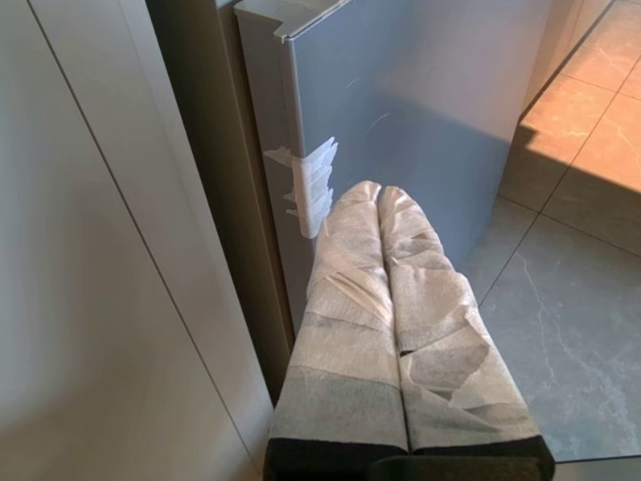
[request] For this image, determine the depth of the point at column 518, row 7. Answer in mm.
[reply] Around 661 mm
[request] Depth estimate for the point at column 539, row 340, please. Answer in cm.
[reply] Around 104.6 cm
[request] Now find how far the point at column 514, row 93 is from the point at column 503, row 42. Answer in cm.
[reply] Around 18.4 cm
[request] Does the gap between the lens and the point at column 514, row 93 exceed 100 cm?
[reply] No
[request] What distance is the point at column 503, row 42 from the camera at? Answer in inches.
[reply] Around 26.5 in
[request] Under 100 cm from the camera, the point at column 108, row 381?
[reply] Yes
